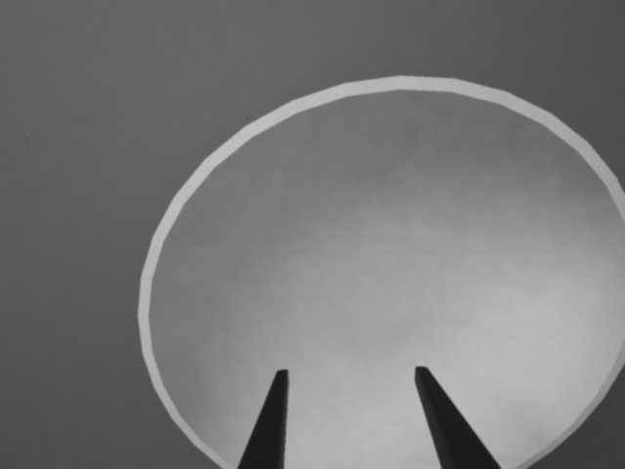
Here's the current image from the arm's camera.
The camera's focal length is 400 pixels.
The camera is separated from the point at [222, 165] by 10.6 cm.
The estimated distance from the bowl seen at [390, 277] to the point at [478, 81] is 7.6 cm.
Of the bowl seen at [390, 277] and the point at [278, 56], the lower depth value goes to the point at [278, 56].
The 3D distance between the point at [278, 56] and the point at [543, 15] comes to 8.6 cm.
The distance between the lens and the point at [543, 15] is 12.8 cm.
